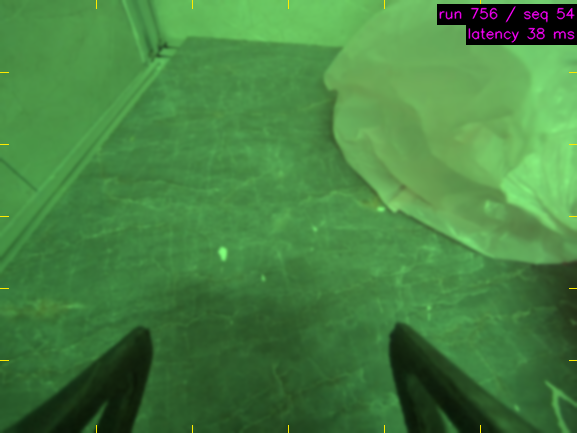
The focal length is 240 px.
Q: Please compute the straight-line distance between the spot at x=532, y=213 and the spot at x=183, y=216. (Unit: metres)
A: About 0.213 meters apart.
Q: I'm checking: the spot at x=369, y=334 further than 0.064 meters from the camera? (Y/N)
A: Y.
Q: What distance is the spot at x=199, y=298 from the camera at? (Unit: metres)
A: Its depth is about 0.157 meters.
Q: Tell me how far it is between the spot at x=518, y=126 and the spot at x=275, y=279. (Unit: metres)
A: Straight line: 0.141 meters.
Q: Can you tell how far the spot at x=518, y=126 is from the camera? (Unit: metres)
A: It's about 0.106 meters away.
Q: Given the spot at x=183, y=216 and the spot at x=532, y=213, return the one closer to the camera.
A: It's the spot at x=532, y=213.
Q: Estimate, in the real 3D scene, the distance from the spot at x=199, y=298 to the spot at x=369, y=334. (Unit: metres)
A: Looks like 0.108 meters.
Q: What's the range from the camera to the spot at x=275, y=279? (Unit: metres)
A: Looks like 0.167 meters.
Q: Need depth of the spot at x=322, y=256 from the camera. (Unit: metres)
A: It's roughly 0.178 meters from the lens.
